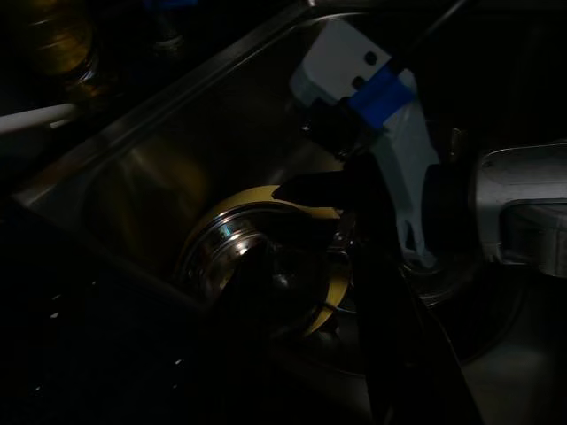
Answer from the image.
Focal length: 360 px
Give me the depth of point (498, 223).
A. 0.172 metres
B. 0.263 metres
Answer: A. 0.172 metres
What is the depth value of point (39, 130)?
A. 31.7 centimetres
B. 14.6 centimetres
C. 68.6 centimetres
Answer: A. 31.7 centimetres
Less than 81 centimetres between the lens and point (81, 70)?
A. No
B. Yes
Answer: B. Yes
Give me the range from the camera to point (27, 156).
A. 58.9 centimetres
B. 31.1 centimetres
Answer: B. 31.1 centimetres
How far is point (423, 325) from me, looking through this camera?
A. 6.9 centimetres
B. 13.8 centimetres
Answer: A. 6.9 centimetres
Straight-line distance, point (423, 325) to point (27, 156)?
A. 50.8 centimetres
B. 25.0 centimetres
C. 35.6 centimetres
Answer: C. 35.6 centimetres
